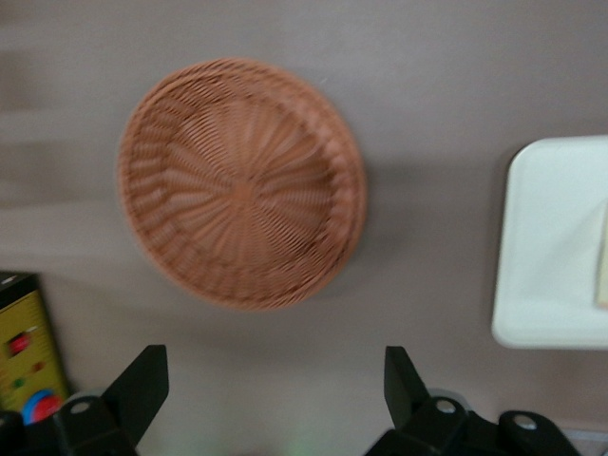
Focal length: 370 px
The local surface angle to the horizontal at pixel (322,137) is 44°.
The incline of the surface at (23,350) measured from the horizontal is 87°.
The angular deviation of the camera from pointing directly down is 21°.
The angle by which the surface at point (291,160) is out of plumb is 88°.
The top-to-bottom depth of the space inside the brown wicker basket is 0.046 metres.
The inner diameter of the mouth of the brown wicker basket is 0.274 metres.
